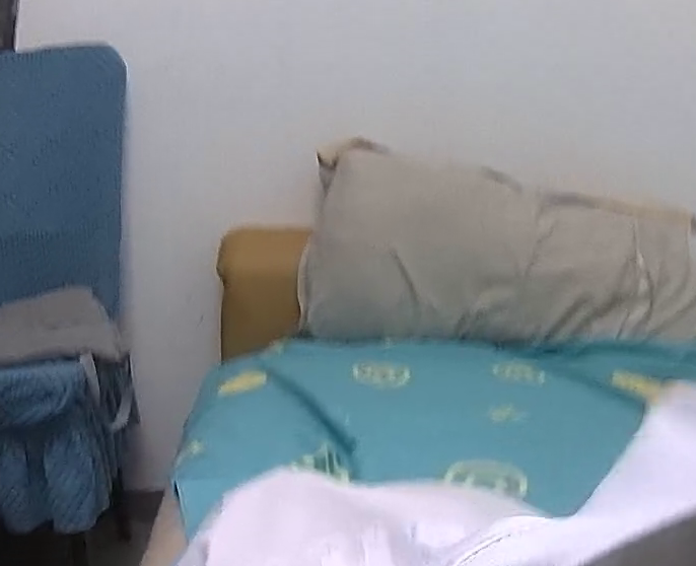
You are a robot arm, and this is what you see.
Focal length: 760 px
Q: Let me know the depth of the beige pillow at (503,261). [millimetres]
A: 1193 millimetres.
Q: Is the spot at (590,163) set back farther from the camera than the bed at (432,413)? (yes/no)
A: Yes.
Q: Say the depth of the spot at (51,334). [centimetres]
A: 110.4 centimetres.
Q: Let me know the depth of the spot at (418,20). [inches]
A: 53.7 inches.
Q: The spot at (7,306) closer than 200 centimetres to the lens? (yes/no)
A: Yes.
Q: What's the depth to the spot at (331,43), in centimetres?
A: 136.1 centimetres.
